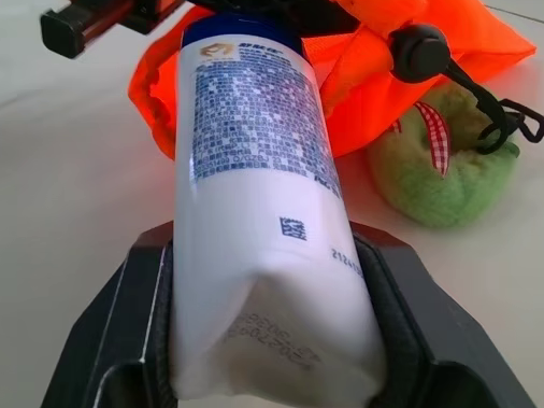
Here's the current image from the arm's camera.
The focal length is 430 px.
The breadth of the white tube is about 3.1 centimeters.
